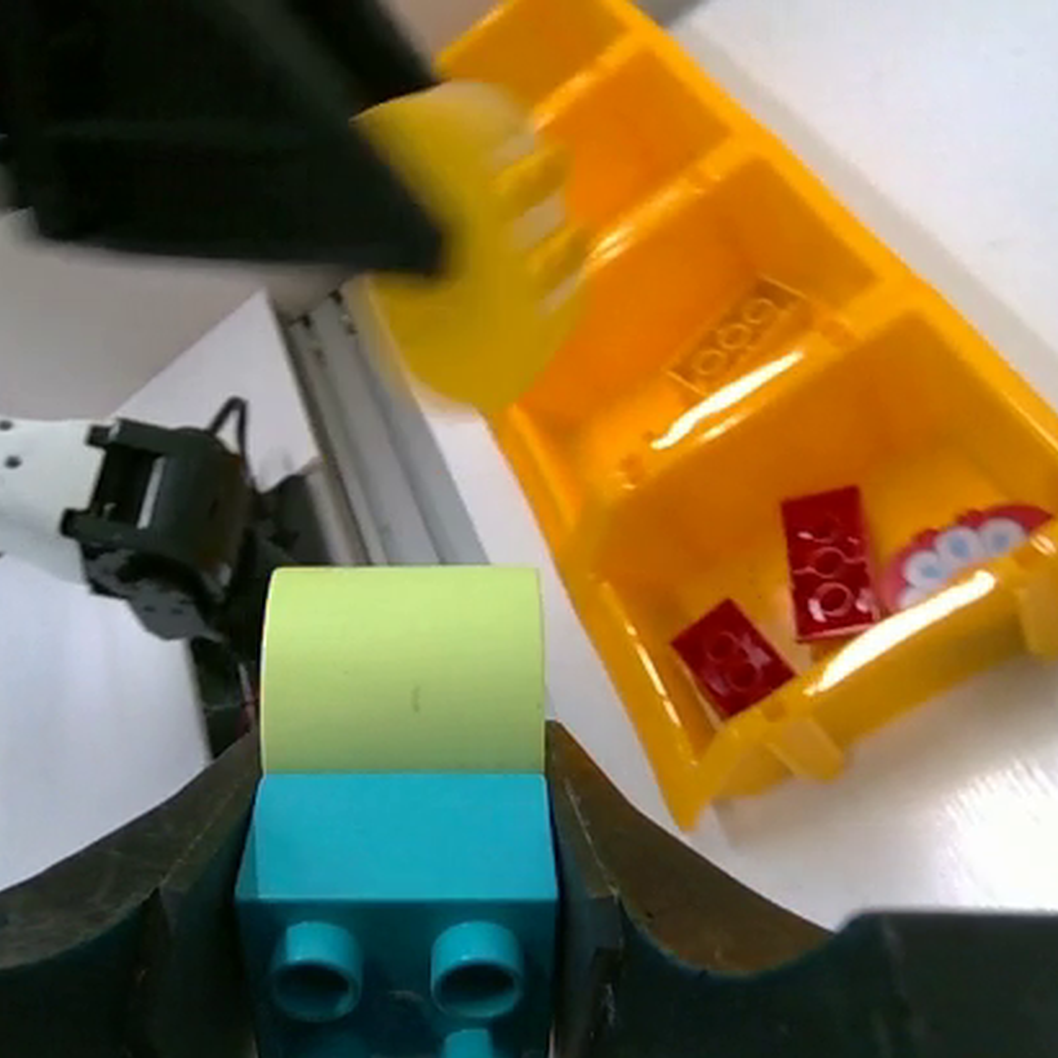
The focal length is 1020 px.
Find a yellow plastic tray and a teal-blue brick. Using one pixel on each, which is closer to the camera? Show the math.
Yellow plastic tray: at (778, 411), depth ≈ 38.0 cm
Teal-blue brick: at (375, 876), depth ≈ 9.7 cm
Comparison: 9.7 < 38.0
Closer: teal-blue brick
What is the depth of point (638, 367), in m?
0.501
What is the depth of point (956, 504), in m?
0.394
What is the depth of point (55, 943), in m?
0.067
